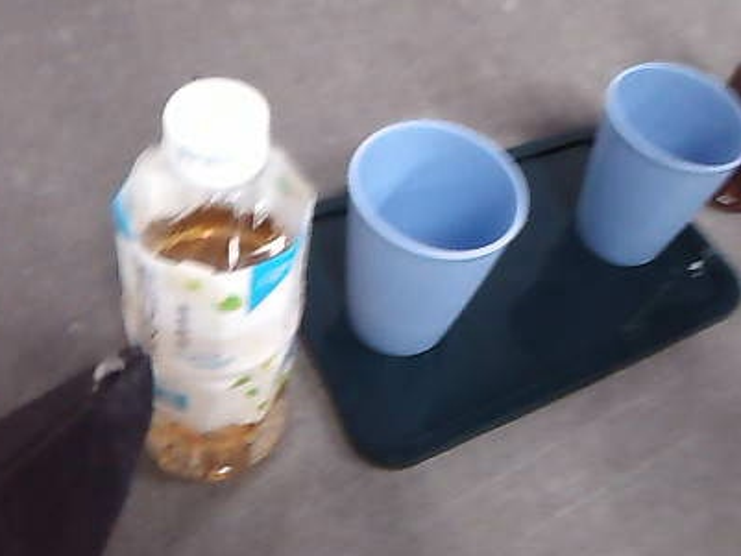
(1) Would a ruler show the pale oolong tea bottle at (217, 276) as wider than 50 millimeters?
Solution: yes
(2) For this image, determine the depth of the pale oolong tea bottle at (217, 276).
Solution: The camera is 10.5 inches from the pale oolong tea bottle at (217, 276).
